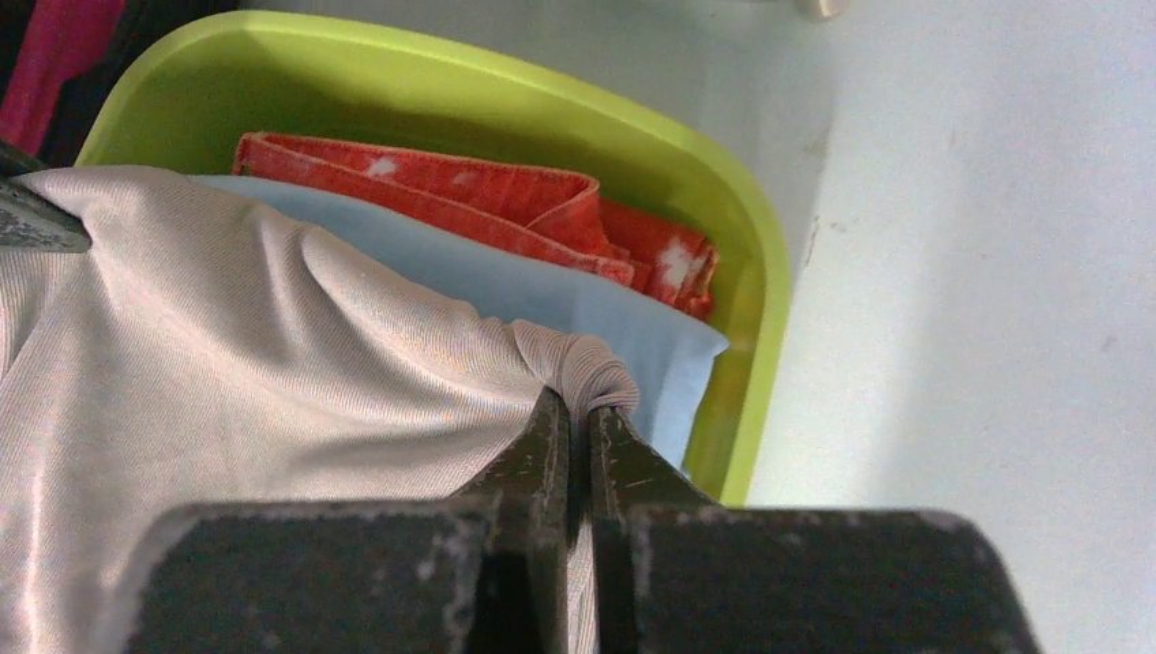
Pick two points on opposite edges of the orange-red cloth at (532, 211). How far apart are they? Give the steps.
True size ≈ 19.3 cm
Opposite edges: (278, 133), (713, 268)
Apparent size = √((713 − 278)² + (268 − 133)²) = 455 px
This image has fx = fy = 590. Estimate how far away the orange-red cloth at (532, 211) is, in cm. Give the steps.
Distance from the camera = focal length × true size / apparent size = 590 × 19.3 / 455 = 25.0 cm
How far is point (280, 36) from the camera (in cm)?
22.8
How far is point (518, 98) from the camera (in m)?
0.224
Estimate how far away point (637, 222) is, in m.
0.245
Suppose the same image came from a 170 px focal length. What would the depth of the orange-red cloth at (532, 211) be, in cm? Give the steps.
Distance from the camera = focal length × true size / apparent size = 170 × 19.3 / 455 = 7.2 cm
